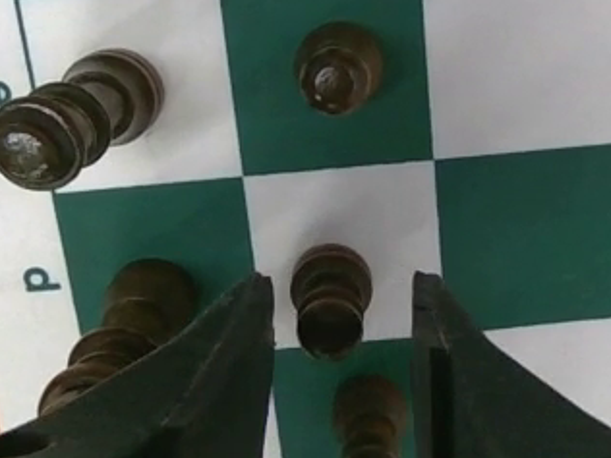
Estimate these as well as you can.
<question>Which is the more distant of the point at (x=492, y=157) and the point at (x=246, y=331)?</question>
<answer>the point at (x=492, y=157)</answer>
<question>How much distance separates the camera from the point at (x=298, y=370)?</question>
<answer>0.175 m</answer>
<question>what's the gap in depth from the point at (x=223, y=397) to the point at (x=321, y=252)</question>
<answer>0.062 m</answer>
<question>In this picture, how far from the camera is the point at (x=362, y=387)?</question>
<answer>0.172 m</answer>
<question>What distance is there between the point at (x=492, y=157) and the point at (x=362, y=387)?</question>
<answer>0.054 m</answer>
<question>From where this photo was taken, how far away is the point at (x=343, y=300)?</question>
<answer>0.151 m</answer>
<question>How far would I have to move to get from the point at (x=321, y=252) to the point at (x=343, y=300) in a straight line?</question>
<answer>0.015 m</answer>
